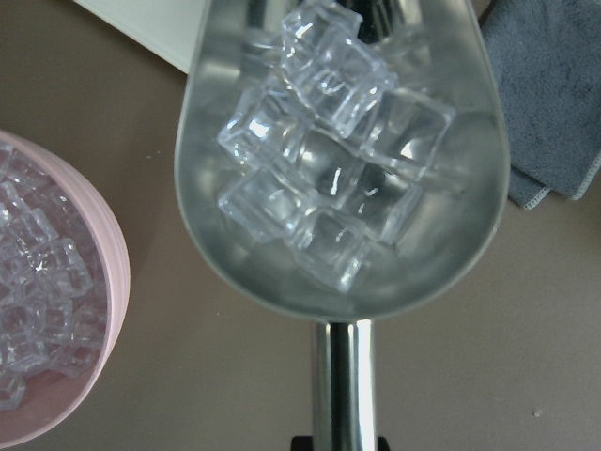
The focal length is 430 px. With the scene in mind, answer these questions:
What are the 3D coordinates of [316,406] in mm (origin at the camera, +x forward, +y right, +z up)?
(85, 3, -36)

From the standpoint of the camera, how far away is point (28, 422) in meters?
0.274

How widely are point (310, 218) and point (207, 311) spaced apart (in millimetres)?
249

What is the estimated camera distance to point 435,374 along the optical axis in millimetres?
344

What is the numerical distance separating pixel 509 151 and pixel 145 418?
35.4 centimetres

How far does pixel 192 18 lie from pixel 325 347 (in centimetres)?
28.8

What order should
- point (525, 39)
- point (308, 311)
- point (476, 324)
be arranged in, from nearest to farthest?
point (308, 311) → point (525, 39) → point (476, 324)

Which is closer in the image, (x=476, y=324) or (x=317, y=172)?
(x=317, y=172)

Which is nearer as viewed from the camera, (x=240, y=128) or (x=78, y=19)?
(x=240, y=128)

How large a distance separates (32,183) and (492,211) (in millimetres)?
291

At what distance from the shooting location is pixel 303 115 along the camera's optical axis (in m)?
0.125

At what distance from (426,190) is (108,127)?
0.884ft

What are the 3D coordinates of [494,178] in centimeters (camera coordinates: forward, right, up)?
(20.3, 9.0, 2.2)

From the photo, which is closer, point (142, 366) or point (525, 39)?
point (525, 39)

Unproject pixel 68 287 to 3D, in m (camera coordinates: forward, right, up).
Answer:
(0.302, -0.163, -0.044)

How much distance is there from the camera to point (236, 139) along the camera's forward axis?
124mm

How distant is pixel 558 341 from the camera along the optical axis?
336 mm

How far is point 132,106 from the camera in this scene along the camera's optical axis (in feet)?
1.052

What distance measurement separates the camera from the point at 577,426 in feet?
1.136

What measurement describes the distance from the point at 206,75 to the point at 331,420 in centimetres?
10.8

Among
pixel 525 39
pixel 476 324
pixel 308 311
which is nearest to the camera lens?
pixel 308 311

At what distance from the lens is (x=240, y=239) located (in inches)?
4.74

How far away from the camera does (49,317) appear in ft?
0.989
